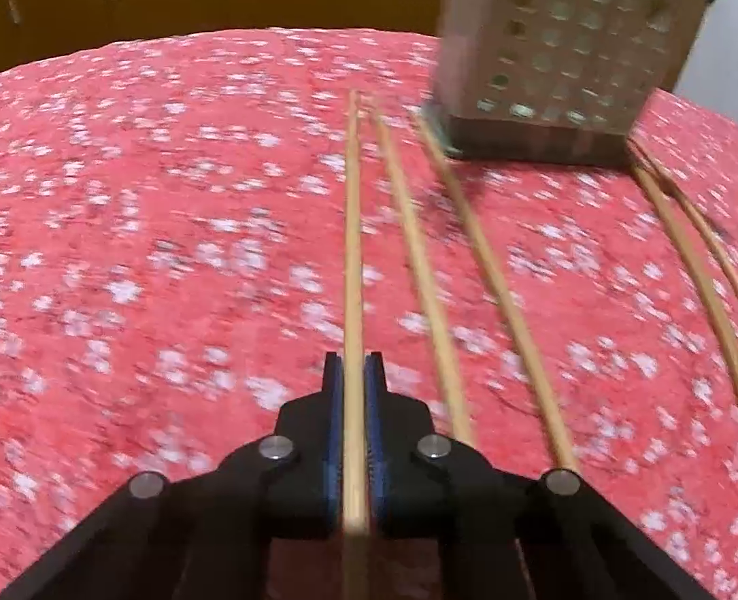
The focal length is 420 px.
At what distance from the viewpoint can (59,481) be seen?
0.311 ft

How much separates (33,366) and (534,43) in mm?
241

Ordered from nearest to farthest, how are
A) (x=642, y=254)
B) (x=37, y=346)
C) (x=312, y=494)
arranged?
(x=312, y=494), (x=37, y=346), (x=642, y=254)

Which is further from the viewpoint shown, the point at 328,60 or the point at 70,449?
the point at 328,60

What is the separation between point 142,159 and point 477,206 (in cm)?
16.4

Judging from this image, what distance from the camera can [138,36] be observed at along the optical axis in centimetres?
96.9

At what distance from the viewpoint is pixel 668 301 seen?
0.16 m

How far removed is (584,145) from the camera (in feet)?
0.67

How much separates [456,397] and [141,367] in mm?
101

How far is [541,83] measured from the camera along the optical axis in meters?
0.17

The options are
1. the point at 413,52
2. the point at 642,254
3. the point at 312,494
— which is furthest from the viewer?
the point at 413,52

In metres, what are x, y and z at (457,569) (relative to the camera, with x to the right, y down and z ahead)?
(0.013, 0.039, 0.050)

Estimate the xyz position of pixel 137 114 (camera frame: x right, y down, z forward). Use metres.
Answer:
(-0.135, -0.106, 0.199)

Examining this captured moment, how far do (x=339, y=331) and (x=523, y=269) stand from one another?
0.08 meters

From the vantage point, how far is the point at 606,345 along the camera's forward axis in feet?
0.48

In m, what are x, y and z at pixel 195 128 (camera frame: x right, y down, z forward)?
(-0.092, -0.090, 0.195)

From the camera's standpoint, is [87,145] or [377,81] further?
[377,81]

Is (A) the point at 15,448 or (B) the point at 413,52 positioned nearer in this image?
(A) the point at 15,448

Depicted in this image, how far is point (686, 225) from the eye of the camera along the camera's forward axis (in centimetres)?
19.9

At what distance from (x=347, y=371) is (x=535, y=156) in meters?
0.17

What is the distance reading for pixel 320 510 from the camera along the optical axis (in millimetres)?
64

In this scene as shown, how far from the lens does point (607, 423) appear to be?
5.02 inches

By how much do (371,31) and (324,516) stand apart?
13.21 inches
